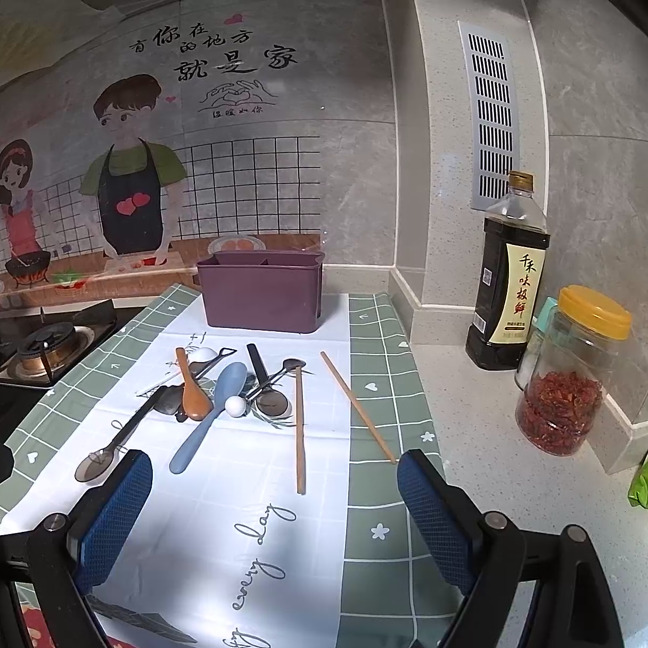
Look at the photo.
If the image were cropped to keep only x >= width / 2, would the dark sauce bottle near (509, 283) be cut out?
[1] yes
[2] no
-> 2
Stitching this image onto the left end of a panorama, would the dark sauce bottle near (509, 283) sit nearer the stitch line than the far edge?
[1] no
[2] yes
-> 2
